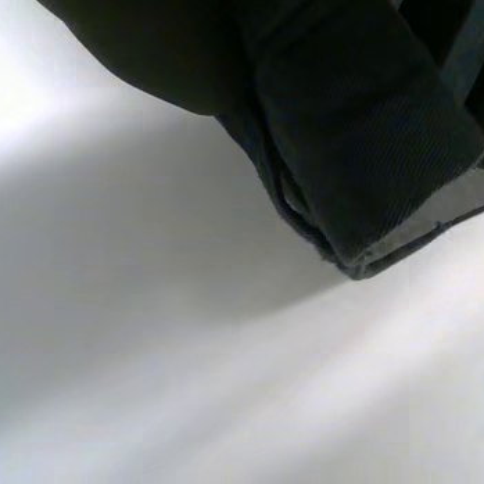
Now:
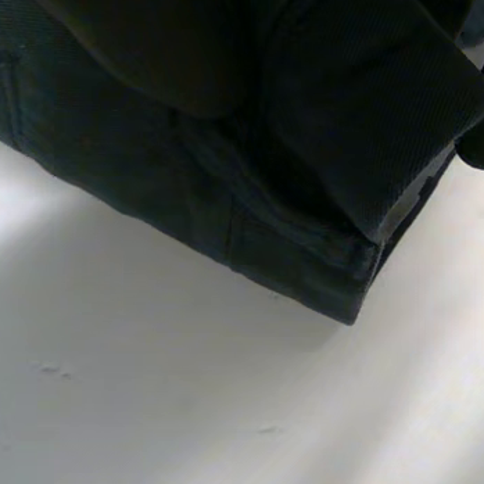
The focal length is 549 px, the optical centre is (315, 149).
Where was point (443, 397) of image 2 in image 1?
[356, 421]
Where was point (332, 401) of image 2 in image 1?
[270, 402]
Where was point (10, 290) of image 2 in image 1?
[51, 257]
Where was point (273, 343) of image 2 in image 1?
[238, 346]
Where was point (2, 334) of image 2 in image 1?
[38, 290]
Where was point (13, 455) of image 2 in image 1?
[28, 382]
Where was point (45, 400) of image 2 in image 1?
[59, 347]
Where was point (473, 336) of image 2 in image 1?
[394, 380]
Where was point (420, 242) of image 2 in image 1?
[374, 294]
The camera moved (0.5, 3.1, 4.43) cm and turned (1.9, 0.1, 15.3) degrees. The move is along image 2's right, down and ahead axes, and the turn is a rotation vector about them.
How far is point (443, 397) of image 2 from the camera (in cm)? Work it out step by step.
In image 1: (356, 421)
Lens distortion: small
With the camera's turn undone = (356, 421) rotated by (-1.9, -0.1, -15.3) degrees = (430, 423)
Disparity in y = 423 − 397 = 26 px
Pixels from centre = 423 − 149 = 274 px
Depth = (focal length × move down − pixels from centre × move ahead) / disparity = (549 × 3.1 − 274 × 4.43) / 26 = (1701.9 − 1213.82) / 26 = 488.08 / 26 = 18.8 cm
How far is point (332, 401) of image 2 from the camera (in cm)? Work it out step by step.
In image 1: (270, 402)
Lens distortion: small
With the camera's turn undone = (270, 402) rotated by (-1.9, -0.1, -15.3) degrees = (340, 427)
Disparity in y = 427 − 401 = 26 px
Pixels from centre = 427 − 149 = 278 px
Depth = (focal length × move down − pixels from centre × move ahead) / disparity = (549 × 3.1 − 278 × 4.43) / 26 = (1701.9 − 1231.54) / 26 = 470.36 / 26 = 18.1 cm
